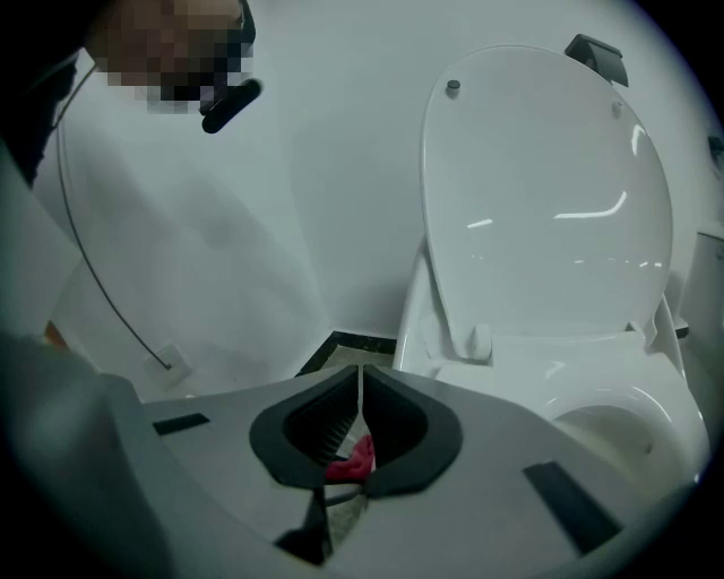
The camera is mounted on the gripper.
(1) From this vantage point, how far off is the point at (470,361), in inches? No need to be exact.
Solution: 6 in
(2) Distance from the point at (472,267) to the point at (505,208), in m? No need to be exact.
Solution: 0.08 m
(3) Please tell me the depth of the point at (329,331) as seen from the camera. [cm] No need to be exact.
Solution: 82 cm
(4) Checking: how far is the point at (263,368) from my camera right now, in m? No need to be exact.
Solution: 0.50 m
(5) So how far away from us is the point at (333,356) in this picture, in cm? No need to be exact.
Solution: 81 cm
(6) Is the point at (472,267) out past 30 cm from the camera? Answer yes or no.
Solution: No
